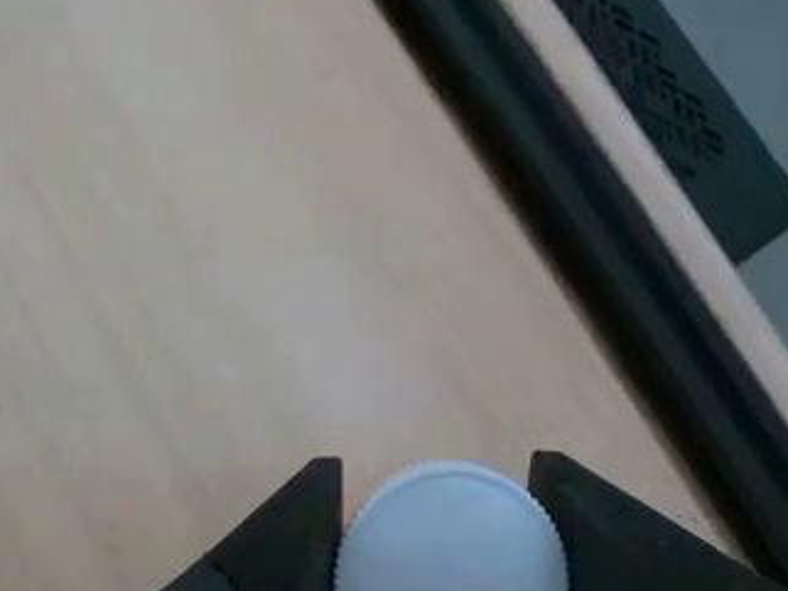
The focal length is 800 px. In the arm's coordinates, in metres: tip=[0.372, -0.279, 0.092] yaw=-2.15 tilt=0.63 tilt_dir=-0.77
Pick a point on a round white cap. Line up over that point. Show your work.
Round white cap: pixel (450, 579)
Where the gripper would land: (425, 490)
Offset right in the picture ≈ -0.002 m
Offset up in the picture ≈ -0.012 m
Picture right, in the arm's axes = (cos(yaw), sin(yaw)) = (cos(-2.15), sin(-2.15)) = (-0.547, -0.837)
Picture up, in the arm's axes = (-sin(yaw), cos(yaw)) = (0.837, -0.547)
Move = offset right × picture right + offset up × picture up = -0.002 × (-0.547, -0.837) + (-0.012) × (0.837, -0.547) = (-0.009, 0.008) m
New position = tip + move = (0.372, -0.279) + (-0.009, 0.008) = (0.363, -0.271) m
Distance to move = √((-0.009)² + 0.008²) = 0.012 m
Lined up already (within 0.02 m)? 0.012 < 0.02, so yes
